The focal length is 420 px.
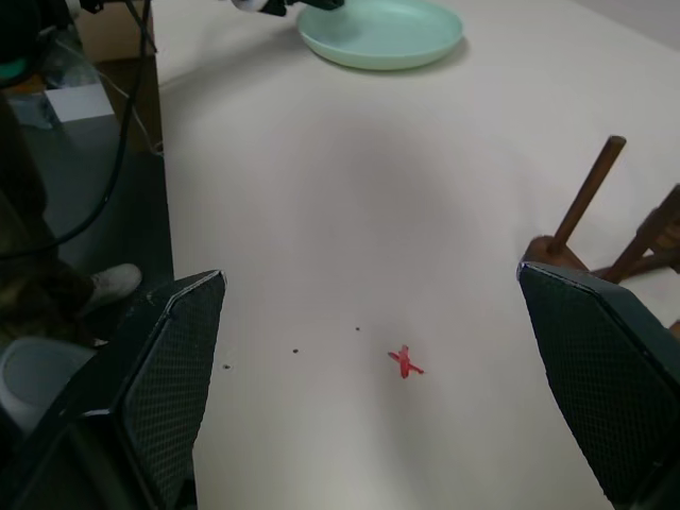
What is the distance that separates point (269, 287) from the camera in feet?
0.828

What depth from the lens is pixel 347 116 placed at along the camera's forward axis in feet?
1.245

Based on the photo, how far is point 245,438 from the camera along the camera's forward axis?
19.4 centimetres

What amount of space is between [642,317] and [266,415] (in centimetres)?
17.0

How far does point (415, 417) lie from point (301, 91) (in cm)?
32.2

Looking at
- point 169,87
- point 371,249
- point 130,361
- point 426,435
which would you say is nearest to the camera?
point 130,361

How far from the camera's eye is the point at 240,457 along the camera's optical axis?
0.188 metres

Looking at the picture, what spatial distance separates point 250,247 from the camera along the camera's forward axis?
27.4 centimetres

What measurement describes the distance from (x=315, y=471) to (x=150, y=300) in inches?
5.65

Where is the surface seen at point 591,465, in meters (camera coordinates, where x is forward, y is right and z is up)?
(0.075, 0.046, -0.038)

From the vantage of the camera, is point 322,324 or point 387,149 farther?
point 387,149

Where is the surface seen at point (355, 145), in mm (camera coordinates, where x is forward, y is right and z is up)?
(350, 17, 91)

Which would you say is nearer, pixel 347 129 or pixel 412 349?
pixel 412 349

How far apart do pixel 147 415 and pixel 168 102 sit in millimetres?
391

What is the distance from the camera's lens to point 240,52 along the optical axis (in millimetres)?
458

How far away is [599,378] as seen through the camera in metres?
0.072

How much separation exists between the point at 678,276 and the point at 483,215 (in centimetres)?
12.2

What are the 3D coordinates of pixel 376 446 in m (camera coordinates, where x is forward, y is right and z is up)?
(0.192, 0.019, -0.089)

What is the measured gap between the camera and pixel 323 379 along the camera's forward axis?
0.214 meters

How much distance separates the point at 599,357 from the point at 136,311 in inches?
3.17

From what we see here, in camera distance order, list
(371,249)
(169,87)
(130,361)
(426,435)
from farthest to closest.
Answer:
(169,87) > (371,249) > (426,435) > (130,361)

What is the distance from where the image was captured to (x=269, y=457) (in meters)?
0.188

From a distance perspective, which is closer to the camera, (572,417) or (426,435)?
(572,417)
